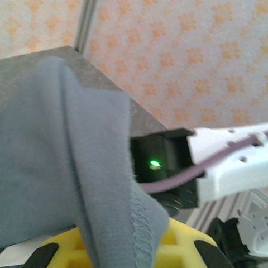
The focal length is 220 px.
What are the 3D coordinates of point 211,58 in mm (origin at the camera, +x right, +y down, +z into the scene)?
(217, -213, 625)

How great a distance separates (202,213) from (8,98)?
59.1cm

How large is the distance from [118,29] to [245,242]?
70.6cm

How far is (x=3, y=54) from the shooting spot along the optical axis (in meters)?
0.644

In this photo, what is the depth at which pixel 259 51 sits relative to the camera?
1.824 ft

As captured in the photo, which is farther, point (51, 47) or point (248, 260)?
point (51, 47)

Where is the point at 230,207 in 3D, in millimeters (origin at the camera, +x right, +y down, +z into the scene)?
(270, 205, 621)

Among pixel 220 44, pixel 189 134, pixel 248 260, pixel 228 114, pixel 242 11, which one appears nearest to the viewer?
pixel 189 134

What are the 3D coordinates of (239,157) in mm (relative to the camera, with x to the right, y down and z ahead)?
(94, 21, 200)

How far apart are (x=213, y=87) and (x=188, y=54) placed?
12.2 centimetres

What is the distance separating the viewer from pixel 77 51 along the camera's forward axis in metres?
0.868

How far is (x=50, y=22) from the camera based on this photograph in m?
0.699

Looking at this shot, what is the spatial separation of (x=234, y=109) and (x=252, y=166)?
50.2 cm

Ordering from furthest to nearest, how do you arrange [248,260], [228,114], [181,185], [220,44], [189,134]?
[228,114] > [220,44] > [248,260] > [189,134] > [181,185]

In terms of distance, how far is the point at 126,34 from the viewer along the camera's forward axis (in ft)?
2.439

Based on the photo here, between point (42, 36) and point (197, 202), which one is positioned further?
point (42, 36)

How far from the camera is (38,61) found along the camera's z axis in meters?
0.701

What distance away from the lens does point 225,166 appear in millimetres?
197

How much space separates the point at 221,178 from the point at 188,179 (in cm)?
3.1

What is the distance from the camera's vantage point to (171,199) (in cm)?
20.6

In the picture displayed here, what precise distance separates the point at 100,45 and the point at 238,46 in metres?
0.482

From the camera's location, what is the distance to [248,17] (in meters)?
0.539

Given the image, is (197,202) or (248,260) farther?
(248,260)
